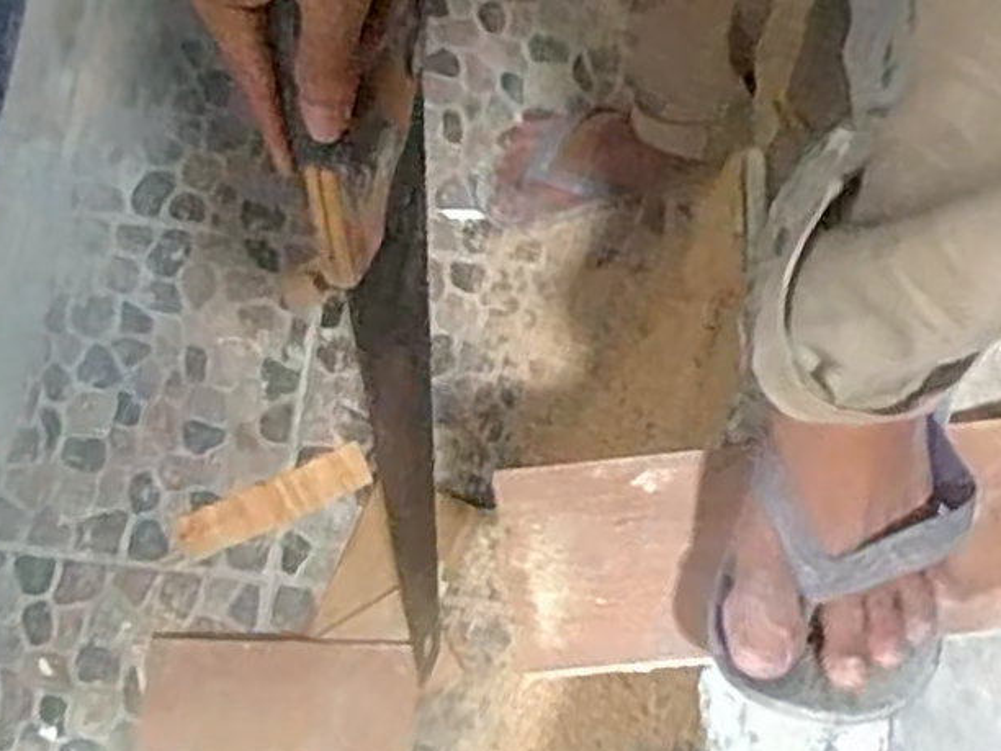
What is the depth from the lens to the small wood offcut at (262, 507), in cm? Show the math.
Opposite edges: (175, 547), (367, 461)
True span across the view ≈ 19.6 cm
Span in pixels = √((367 − 175)² + (547 − 461)²) = 210 px
Focal length ≈ 1130 px
Depth = focal length × true span / span in pixels = 1130 × 19.6 / 210 = 105.5 cm
